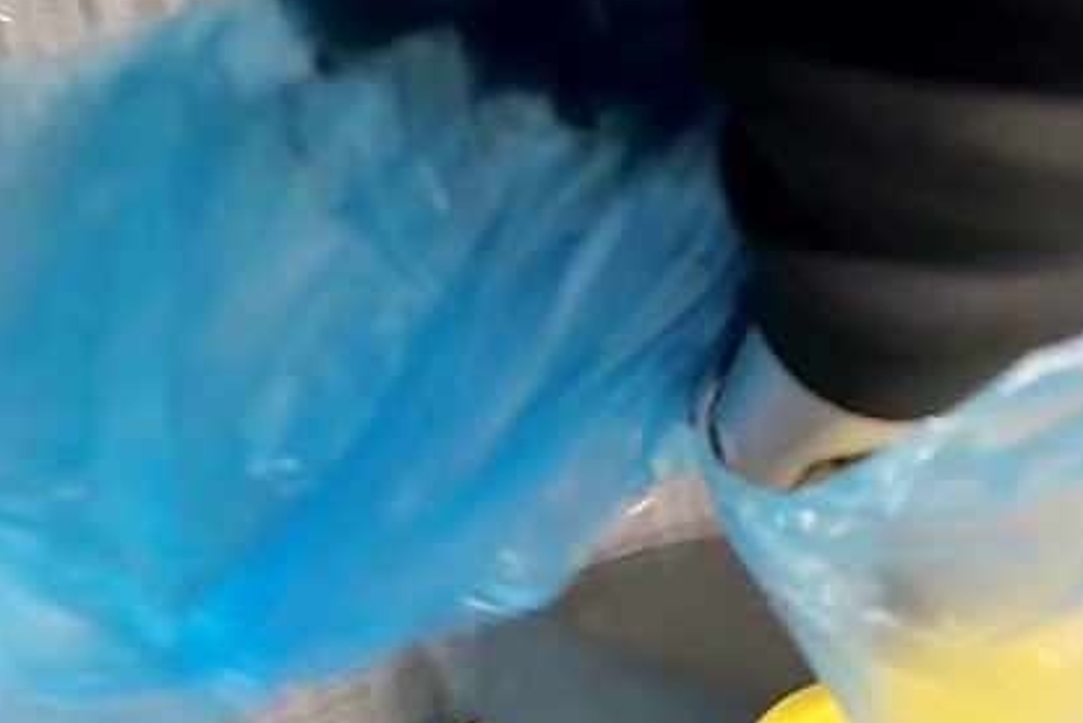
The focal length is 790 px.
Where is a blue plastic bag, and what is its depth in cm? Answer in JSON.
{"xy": [298, 309], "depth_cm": 10.0}
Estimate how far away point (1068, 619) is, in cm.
14.1
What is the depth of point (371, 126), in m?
0.082
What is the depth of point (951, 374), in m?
0.072
